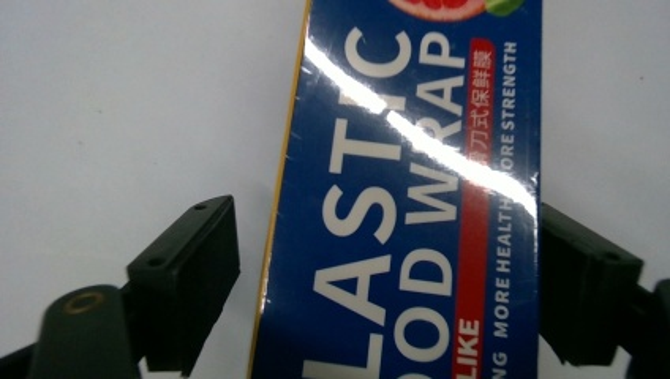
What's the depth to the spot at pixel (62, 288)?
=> Roughly 4.7 inches.
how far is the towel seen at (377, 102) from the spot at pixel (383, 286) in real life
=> Not in the image.
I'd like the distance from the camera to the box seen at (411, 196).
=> Roughly 2.6 inches.
